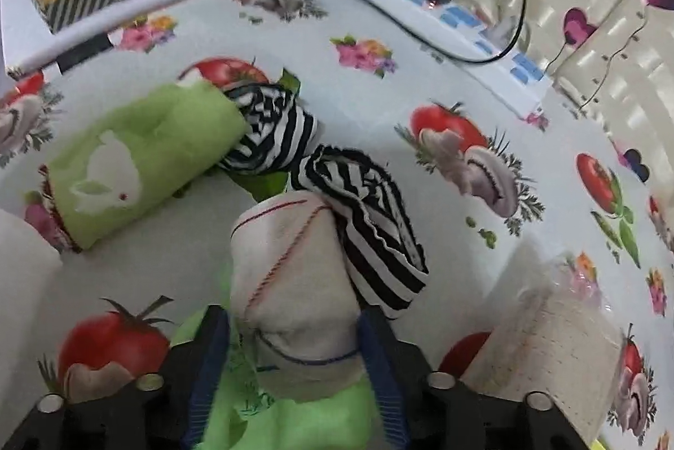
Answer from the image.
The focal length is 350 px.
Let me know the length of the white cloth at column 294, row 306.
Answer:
0.08 m
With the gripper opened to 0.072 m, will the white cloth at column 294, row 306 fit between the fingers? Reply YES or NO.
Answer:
YES
